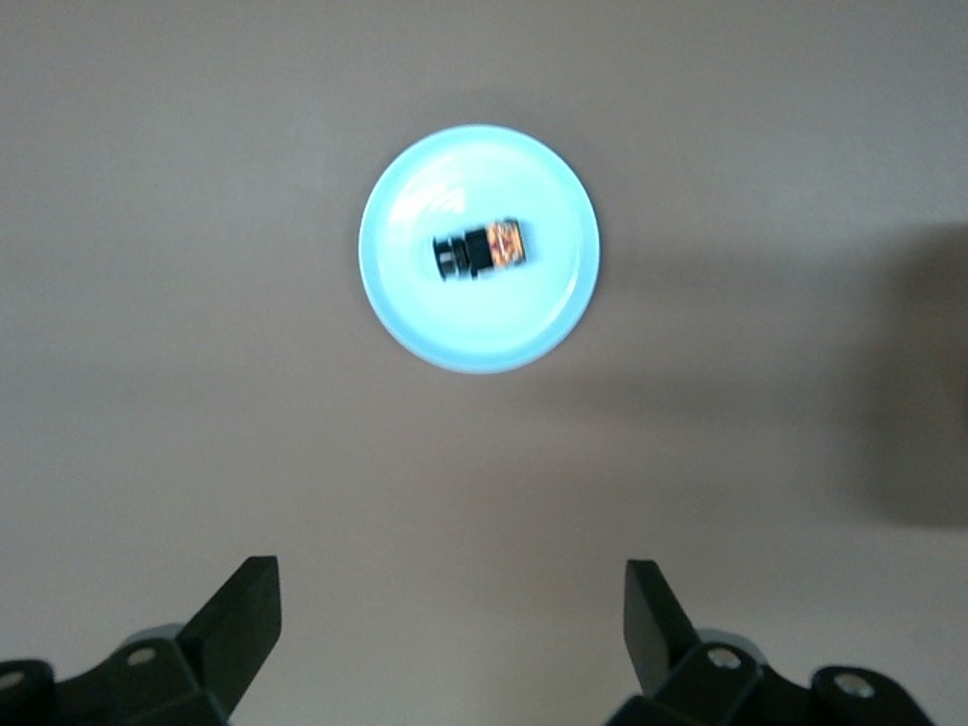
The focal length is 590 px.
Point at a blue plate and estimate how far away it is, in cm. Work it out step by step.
Position in the image: (465, 177)
Edge pixels: (478, 126), (478, 372)
Span in pixels = 372 - 126 = 246 px
True span: about 18.8 cm
Distance from the camera = focal length * true span / span in pixels = 590 * 18.8 / 246 = 45.1 cm
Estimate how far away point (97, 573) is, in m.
0.553
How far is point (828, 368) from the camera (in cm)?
47.7
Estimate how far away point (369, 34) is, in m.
0.433
